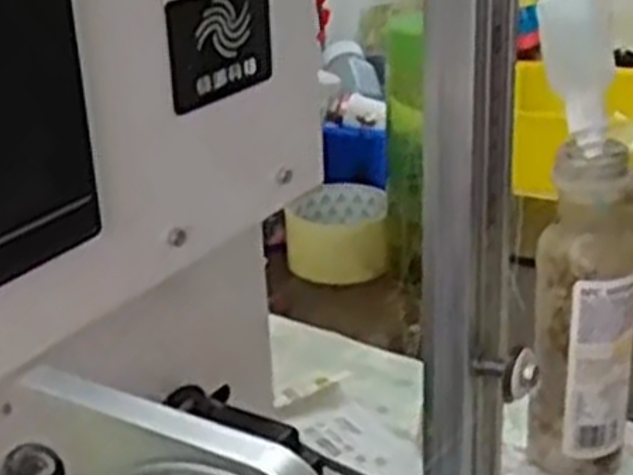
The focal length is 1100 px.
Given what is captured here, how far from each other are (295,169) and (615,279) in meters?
0.187

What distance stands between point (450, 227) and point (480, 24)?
3.05 inches

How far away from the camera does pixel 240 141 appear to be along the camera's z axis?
0.433m

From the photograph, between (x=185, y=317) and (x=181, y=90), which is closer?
(x=181, y=90)

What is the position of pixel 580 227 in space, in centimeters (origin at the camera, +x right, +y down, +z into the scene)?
(13.0, -0.5, 54.0)

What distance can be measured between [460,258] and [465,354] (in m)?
0.040

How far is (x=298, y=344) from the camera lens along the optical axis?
728 millimetres

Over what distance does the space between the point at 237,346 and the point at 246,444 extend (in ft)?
0.770

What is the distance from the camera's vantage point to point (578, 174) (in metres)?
0.535

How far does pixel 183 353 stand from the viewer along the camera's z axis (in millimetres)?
505

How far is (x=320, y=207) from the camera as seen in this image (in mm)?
865

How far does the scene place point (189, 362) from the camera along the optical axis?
1.661 ft

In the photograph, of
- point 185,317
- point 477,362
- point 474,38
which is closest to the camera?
point 474,38

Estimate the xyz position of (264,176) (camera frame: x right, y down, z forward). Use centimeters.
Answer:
(-2.1, -2.4, 44.4)

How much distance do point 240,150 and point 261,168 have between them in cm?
1.4

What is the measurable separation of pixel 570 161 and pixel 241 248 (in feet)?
0.547

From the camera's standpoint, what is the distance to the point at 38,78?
32.1cm

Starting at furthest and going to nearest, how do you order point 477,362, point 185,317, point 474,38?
point 185,317 → point 477,362 → point 474,38

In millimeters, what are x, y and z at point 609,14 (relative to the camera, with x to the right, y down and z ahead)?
(285, -216, 1065)

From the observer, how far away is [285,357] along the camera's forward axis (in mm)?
717

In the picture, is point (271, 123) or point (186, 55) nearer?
point (186, 55)

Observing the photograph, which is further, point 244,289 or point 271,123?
point 244,289

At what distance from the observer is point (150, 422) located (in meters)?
0.287
